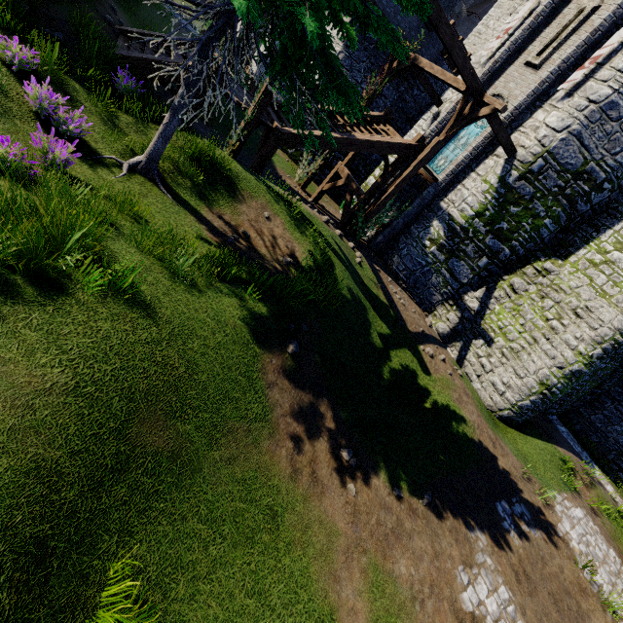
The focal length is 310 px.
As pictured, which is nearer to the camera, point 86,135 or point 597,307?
point 86,135

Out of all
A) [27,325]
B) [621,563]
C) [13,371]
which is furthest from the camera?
[621,563]

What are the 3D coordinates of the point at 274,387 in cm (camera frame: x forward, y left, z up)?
(576, 68, -141)

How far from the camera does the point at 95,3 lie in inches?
372

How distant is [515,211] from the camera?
1338 centimetres

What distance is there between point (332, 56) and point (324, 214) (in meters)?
12.1

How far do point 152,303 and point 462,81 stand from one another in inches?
527

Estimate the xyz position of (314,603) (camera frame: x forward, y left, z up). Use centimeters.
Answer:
(432, -5, -404)

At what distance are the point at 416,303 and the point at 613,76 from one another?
34.7ft

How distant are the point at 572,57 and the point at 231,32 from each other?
13.7 metres

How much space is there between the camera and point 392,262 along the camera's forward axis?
16250 millimetres

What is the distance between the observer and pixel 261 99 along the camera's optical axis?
888 cm

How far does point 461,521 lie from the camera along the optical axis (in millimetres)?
7164

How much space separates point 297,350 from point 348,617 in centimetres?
416

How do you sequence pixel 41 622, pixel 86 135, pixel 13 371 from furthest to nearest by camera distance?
pixel 86 135, pixel 13 371, pixel 41 622

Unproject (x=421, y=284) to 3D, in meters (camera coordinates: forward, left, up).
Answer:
(15.73, -5.53, 1.35)

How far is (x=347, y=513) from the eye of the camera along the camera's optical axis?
18.0 feet

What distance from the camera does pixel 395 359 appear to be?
1053 centimetres

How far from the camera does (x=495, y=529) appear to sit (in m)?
7.71

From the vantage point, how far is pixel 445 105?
53.3 feet

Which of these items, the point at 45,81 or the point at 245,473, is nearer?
the point at 245,473

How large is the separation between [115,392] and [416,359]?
31.6ft

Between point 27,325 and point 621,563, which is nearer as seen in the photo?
point 27,325
